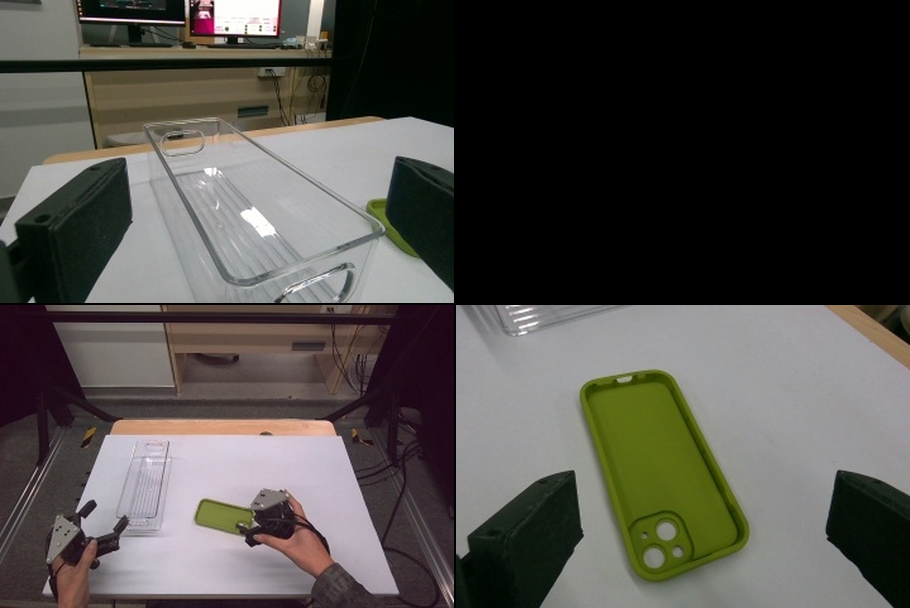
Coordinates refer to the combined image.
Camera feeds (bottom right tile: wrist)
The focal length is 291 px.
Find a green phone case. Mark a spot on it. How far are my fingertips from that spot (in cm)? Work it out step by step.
Where the fingertips would meet: at (700, 481), depth: about 11.2 cm
Green phone case: at (663, 479), depth: about 20.0 cm
Forward = object depth - fingertip depth = 20.0 - 11.2 = 8.8 cm
Right of the fingertips: about -1.9 cm
Down from the fingertips: about 0.3 cm
Total distance = sqrt(forward^2 + right^2 + down^2) = sqrt(8.8^2 + (-1.9)^2 + 0.3^2) = 9.0 cm
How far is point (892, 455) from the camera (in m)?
0.250
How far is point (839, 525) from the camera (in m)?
0.091
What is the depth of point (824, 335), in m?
0.328
